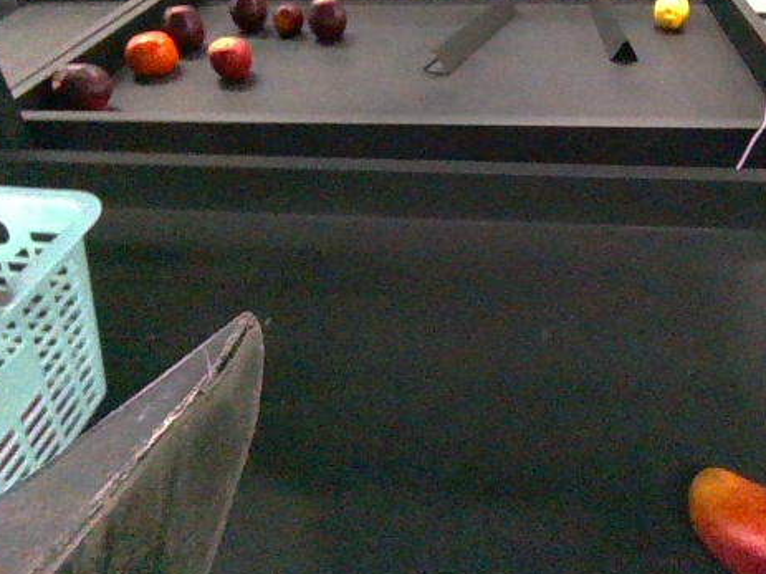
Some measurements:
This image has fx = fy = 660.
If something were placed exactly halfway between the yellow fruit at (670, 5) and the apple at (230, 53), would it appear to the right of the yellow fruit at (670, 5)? No
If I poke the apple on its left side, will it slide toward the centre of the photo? Yes
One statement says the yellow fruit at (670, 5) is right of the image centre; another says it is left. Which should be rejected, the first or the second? The second
